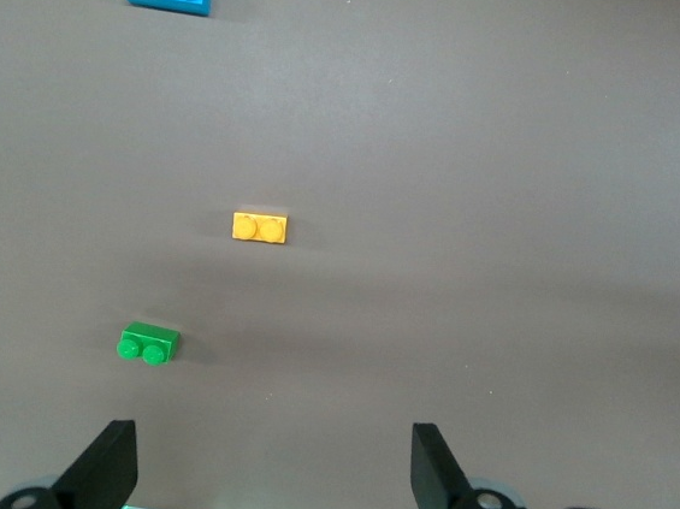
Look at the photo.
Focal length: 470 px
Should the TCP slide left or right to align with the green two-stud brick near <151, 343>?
left
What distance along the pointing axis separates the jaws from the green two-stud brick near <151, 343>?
about 0.40 m
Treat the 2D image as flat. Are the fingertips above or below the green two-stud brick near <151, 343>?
below
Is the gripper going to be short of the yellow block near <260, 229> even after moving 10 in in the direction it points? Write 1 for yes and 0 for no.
1
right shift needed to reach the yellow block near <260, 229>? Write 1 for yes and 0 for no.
0
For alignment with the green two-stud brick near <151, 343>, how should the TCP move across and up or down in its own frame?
left: 0.18 m, down: 0.08 m
